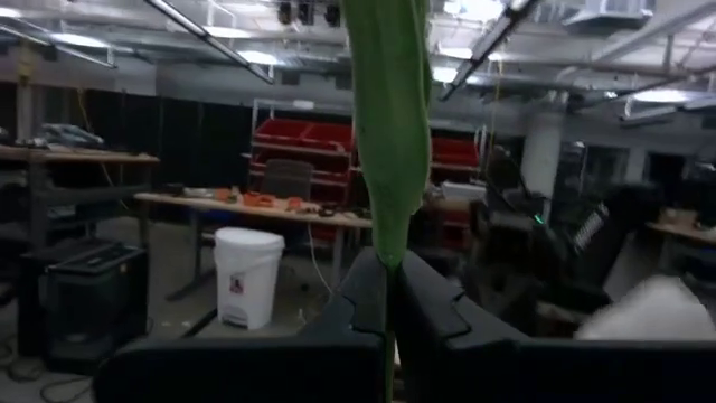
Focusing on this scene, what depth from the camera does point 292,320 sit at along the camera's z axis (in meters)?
2.59

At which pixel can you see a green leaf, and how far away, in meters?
(389, 228), 0.093 meters

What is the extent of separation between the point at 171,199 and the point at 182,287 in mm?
749

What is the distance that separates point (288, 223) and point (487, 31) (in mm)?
2284

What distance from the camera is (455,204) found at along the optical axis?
260.2 centimetres

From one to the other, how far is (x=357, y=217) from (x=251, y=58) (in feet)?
10.20

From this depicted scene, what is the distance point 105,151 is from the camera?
3439mm

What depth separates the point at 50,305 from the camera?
176.2 centimetres

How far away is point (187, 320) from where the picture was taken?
241.6 centimetres

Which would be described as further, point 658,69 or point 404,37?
point 658,69

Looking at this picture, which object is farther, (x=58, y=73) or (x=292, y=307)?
(x=58, y=73)

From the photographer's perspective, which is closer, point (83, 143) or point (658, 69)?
point (83, 143)

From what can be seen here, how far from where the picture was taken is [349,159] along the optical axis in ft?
12.03

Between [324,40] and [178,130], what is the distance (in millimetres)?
2004

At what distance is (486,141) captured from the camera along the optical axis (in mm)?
4229

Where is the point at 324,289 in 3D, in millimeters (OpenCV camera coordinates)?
(-315, 754, 3234)

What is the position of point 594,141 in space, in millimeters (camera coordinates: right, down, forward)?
(3121, -841, 4786)

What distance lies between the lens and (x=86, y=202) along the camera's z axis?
3015 millimetres
